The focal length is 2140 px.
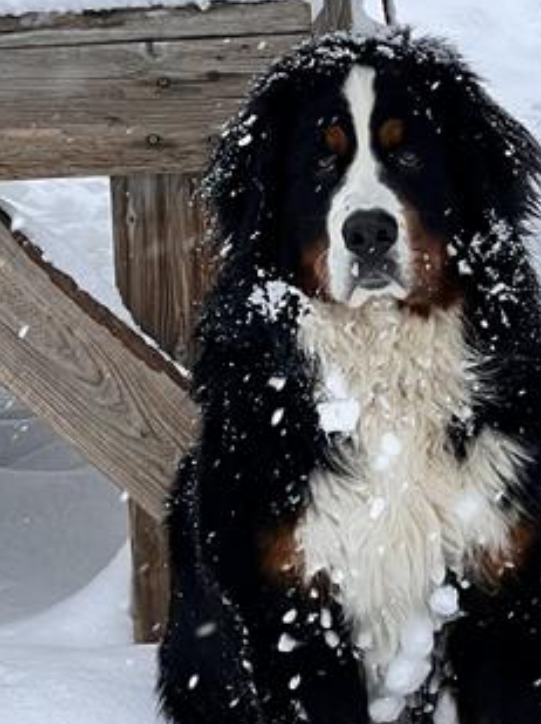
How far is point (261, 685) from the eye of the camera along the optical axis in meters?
3.30

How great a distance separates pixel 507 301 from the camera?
3.24 metres

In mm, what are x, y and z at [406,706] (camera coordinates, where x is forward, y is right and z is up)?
(3502, 220, -555)

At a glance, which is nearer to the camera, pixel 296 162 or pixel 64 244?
pixel 296 162

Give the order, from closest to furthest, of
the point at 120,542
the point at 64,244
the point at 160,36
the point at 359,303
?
the point at 359,303, the point at 160,36, the point at 120,542, the point at 64,244

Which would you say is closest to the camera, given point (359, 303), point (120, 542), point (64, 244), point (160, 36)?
point (359, 303)

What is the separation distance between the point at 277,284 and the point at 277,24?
2.61ft

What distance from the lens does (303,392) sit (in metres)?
3.22

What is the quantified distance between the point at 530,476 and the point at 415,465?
0.18 metres

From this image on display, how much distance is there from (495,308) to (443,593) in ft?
1.43

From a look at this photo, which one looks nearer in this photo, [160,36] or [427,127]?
[427,127]

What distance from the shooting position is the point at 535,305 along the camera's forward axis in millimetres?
3303

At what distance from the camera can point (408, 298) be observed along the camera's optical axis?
3.14 meters

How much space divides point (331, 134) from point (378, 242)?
192mm

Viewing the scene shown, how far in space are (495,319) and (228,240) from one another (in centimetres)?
43

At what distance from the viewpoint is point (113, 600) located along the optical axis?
439cm

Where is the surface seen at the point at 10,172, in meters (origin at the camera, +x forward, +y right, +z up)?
(4.04, -0.49, 0.36)

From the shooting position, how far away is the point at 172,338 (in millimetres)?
4246

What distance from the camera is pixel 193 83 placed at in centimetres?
393

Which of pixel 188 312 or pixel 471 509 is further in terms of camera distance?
pixel 188 312

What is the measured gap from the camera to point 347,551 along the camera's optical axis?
10.6 ft

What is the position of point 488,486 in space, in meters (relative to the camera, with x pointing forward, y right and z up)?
(3.25, 0.33, -0.19)

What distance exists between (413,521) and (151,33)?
1144mm
